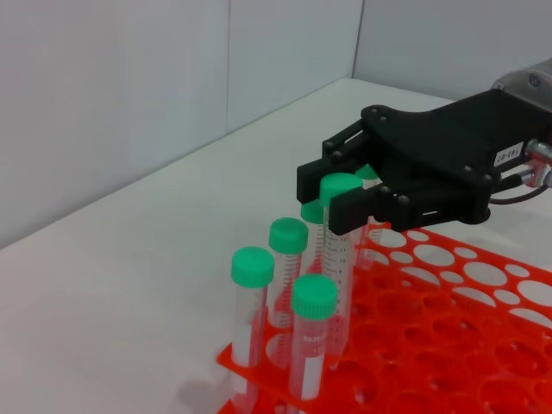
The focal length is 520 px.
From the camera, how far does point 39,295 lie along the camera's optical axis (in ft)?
1.29

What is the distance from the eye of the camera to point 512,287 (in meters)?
0.35

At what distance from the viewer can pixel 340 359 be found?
11.18 inches

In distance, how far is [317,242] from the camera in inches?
12.41

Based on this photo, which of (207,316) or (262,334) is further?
(207,316)

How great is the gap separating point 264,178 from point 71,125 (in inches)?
8.26

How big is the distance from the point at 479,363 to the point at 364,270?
10.1cm

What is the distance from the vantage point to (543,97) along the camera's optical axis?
0.29 meters

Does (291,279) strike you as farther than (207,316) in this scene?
No

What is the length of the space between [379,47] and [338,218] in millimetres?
741

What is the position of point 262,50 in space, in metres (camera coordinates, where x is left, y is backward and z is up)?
(0.010, -0.681, 0.206)

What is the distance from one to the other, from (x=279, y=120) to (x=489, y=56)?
360 millimetres

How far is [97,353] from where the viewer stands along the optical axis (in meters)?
0.35

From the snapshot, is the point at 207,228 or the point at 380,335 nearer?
the point at 380,335

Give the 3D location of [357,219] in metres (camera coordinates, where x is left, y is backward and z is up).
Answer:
(-0.043, -0.256, -0.005)

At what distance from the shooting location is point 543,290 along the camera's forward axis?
0.44 metres

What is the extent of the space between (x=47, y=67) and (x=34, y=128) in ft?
0.16

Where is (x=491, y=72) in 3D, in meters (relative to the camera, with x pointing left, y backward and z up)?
(-0.350, -0.839, 0.218)

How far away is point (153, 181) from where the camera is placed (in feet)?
1.82

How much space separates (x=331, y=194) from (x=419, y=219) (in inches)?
1.74

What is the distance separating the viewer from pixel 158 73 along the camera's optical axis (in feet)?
1.75

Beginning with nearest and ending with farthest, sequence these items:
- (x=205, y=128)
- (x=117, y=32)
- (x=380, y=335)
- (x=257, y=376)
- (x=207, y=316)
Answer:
1. (x=257, y=376)
2. (x=380, y=335)
3. (x=207, y=316)
4. (x=117, y=32)
5. (x=205, y=128)

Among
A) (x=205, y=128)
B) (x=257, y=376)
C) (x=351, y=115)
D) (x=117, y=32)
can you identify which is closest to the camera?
(x=257, y=376)
